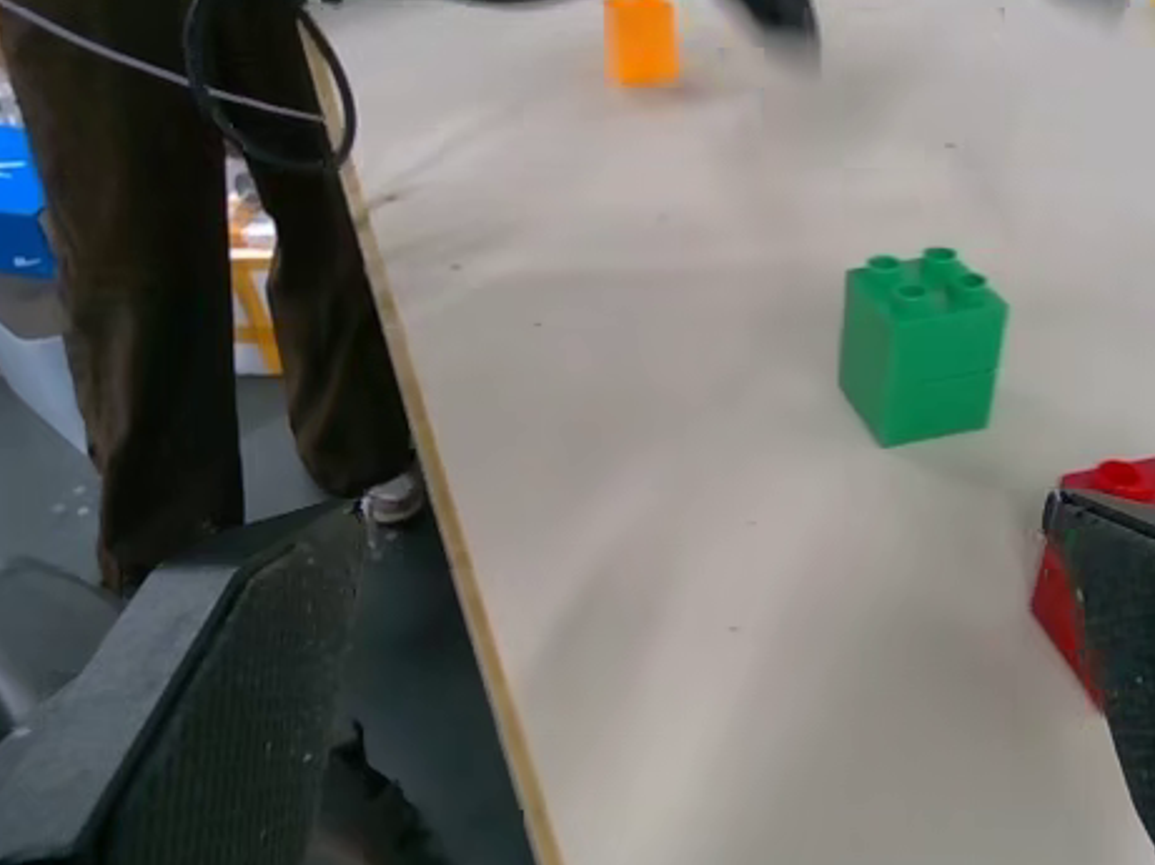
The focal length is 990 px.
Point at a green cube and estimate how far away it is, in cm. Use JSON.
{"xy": [925, 322], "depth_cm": 24.4}
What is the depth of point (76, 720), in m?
0.062
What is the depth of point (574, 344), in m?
0.313
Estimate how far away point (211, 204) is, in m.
0.997
